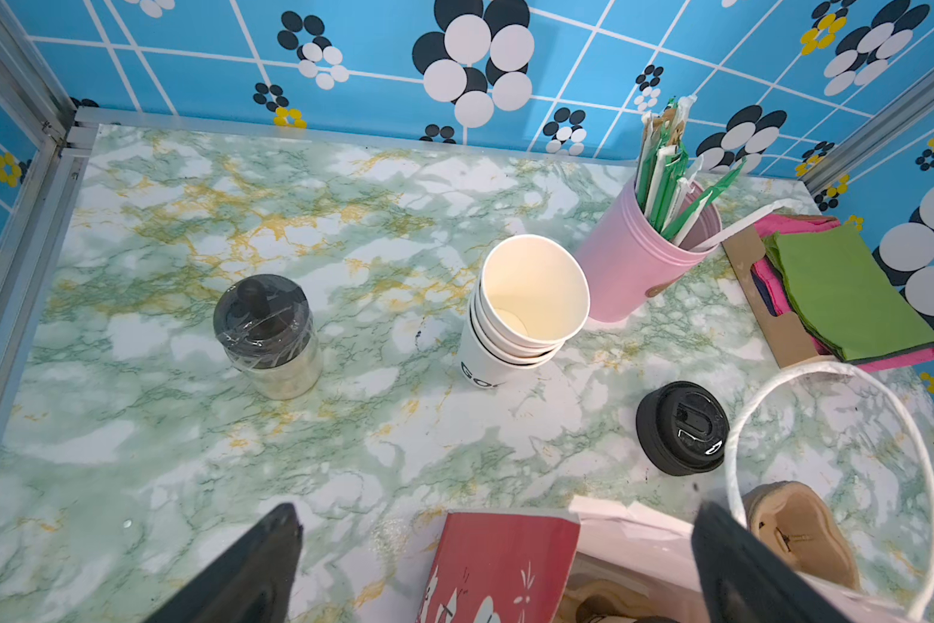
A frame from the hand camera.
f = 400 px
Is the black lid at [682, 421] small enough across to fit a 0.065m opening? No.
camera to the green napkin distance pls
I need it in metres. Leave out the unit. 0.564
